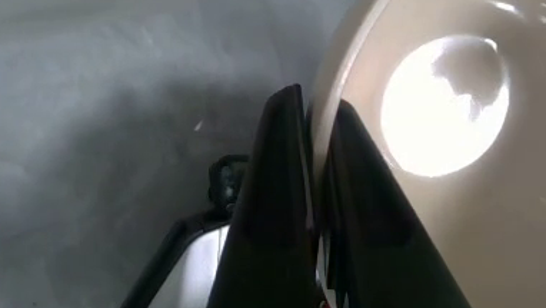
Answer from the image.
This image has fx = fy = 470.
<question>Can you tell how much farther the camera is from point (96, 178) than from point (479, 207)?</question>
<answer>Around 0.441 m</answer>
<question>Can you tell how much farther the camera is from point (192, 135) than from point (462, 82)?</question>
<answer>Around 0.479 m</answer>
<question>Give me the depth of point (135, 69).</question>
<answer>Around 0.609 m</answer>
